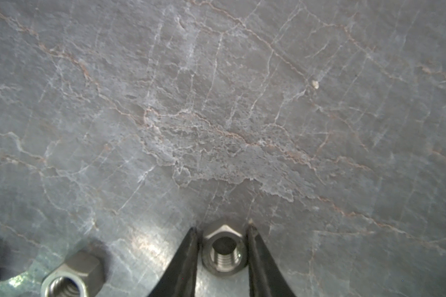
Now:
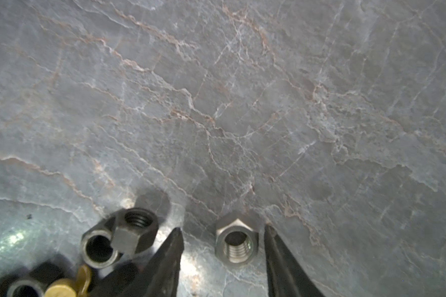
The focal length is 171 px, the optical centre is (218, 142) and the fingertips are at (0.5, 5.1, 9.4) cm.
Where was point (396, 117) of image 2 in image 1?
[236, 129]
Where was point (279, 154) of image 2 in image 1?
[118, 185]
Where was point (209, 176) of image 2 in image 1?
[49, 218]
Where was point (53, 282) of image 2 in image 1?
out of view
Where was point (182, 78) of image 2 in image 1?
[7, 122]
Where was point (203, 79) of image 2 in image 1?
[29, 120]
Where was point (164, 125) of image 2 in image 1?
out of view
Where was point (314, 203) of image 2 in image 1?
[163, 232]
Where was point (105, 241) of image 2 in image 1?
out of view
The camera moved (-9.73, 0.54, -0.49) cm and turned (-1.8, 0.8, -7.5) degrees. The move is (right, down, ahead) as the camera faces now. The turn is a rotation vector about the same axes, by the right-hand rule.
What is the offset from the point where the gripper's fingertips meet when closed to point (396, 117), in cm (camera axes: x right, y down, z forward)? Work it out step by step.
Same point in image 1: (236, 129)
Lens distortion: small
Without the rotation = (236, 129) rotated by (1.8, -0.8, 7.5) degrees = (236, 126)
Parallax in x = 236 − 396 = -160 px
Pixels from centre = 236 − 218 = 18 px
Depth = (focal length × move right − pixels from centre × move ahead) ÷ parallax = (171 × (-9.73) − 18 × (-0.49)) ÷ (-160) = (-1663.83 − (-8.82)) ÷ (-160) = -1655.01 ÷ (-160) = 10.3 cm
Right of the camera = (x − centre x) × depth ÷ focal length = (396 − 218) × 10.3 ÷ 171 = 10.7 cm
Down from the camera = (y − centre y) × depth ÷ focal length = (117 − 142) × 10.3 ÷ 171 = -1.5 cm
Offset = (right, down, depth) − fingertips = (10.7, -1.5, 10.3) − (0.5, 5.1, 9.4) = (10.2, -6.6, 0.9) cm
If I closed now, would that point be between the fingertips? no
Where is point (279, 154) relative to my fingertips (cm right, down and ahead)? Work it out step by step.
Same point in image 1: (118, 185)
Lens distortion: small
Without the rotation = (118, 185) rotated by (1.8, -0.8, 7.5) degrees = (111, 166)
Parallax in x = 111 − 279 = -168 px
Pixels from centre = 111 − 218 = -107 px
Depth = (focal length × move right − pixels from centre × move ahead) ÷ parallax = (171 × (-9.73) − (-107) × (-0.49)) ÷ (-168) = (-1663.83 − 52.43) ÷ (-168) = -1716.26 ÷ (-168) = 10.2 cm
Right of the camera = (x − centre x) × depth ÷ focal length = (279 − 218) × 10.2 ÷ 171 = 3.6 cm
Down from the camera = (y − centre y) × depth ÷ focal length = (154 − 142) × 10.2 ÷ 171 = 0.7 cm
Offset = (right, down, depth) − fingertips = (3.6, 0.7, 10.2) − (0.5, 5.1, 9.4) = (3.1, -4.4, 0.8) cm
If I closed now, would that point be between the fingertips? no
